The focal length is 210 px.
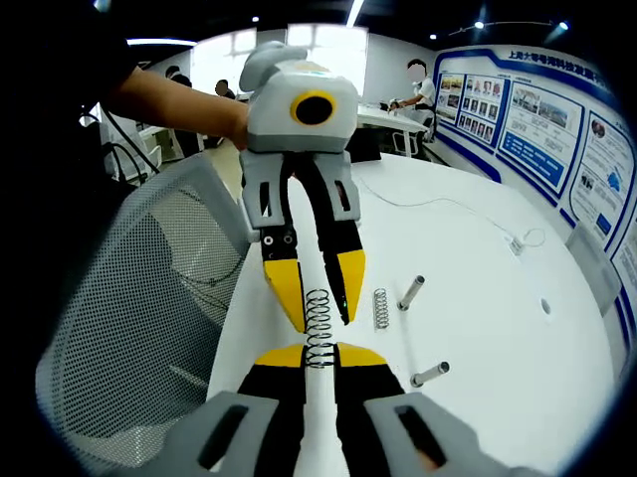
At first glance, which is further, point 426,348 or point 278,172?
point 426,348

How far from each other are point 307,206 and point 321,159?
263 millimetres

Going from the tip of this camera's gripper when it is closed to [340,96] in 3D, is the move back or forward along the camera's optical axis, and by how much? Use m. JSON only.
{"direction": "back", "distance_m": 0.024}

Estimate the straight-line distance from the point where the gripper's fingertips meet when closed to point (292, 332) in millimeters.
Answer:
109

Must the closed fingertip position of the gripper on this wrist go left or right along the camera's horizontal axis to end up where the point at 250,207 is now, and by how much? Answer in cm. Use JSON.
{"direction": "left", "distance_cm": 5.0}

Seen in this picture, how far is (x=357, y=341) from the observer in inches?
8.54

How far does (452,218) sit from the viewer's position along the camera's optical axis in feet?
1.40

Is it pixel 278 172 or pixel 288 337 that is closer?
pixel 278 172

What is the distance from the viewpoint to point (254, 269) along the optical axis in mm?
284

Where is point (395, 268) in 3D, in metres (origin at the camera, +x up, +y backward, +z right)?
(-0.035, -0.302, 0.110)

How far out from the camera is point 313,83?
0.09m

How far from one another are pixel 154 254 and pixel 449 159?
13.472 ft

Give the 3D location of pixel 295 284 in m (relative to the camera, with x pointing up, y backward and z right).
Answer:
(-0.024, -0.128, -0.017)

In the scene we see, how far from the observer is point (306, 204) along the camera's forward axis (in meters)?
0.42

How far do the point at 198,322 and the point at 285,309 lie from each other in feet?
0.68

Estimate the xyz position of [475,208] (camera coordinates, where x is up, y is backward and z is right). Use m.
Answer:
(0.109, -0.485, 0.443)

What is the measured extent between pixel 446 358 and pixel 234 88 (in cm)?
509.1

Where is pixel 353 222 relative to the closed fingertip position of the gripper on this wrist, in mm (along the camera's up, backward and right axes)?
(78, -21, 18)

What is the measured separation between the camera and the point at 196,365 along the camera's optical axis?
21.4 centimetres

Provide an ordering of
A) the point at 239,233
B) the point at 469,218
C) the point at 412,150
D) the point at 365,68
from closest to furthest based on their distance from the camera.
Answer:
the point at 239,233
the point at 469,218
the point at 412,150
the point at 365,68

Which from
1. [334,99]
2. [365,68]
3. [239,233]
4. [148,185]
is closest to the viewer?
[334,99]

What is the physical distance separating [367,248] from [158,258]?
30.3 cm

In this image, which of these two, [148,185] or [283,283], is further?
[148,185]

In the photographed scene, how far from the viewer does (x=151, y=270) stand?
189 millimetres

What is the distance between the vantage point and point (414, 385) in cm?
17.5

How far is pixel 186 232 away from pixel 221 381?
0.645 feet

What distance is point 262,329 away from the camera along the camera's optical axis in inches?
8.67
